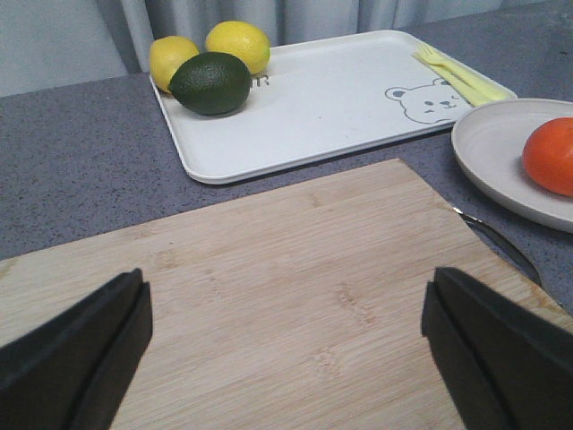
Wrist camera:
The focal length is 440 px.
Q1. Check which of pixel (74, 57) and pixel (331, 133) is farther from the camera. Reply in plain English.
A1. Pixel (74, 57) sits farther back.

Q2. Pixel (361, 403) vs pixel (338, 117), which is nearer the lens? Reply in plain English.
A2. Pixel (361, 403), by the look of it.

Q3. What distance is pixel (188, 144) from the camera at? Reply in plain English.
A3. 43.2 centimeters or so.

